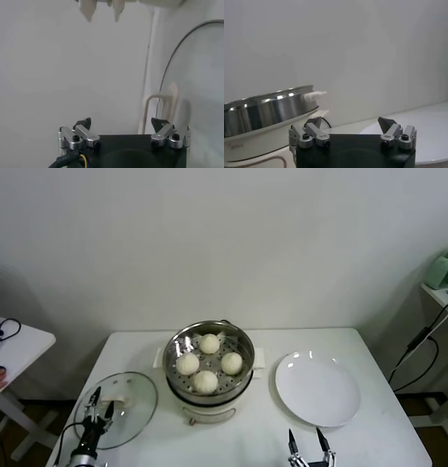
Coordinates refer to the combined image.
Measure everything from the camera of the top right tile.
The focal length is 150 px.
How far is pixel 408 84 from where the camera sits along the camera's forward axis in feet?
2.32

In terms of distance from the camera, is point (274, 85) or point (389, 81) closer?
point (389, 81)

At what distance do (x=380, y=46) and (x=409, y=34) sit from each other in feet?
0.47

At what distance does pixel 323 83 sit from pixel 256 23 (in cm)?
47.1

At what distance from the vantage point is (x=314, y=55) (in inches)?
30.23

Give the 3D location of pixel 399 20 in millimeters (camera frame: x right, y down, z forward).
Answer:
(298, -299, 696)

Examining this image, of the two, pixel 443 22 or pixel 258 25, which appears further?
pixel 258 25

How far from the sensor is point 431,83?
0.69 meters

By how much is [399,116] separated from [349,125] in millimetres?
233

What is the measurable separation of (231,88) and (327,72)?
0.54 meters

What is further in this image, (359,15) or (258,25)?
(258,25)

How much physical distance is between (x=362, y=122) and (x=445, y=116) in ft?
1.14

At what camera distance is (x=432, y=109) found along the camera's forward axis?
2.110 feet

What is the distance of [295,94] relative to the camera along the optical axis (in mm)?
392

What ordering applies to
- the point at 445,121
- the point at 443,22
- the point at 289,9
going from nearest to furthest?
the point at 445,121
the point at 443,22
the point at 289,9

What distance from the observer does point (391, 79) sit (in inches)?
28.24

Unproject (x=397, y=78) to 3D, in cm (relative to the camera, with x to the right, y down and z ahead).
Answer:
(29.5, -2.5, 71.3)

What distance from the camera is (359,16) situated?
72.3cm

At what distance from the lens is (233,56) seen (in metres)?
0.84

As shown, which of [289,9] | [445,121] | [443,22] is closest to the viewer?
[445,121]

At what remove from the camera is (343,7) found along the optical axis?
0.73 m

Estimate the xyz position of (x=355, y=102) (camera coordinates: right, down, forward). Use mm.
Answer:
(98, 92, 748)

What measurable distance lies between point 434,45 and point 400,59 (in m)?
0.16
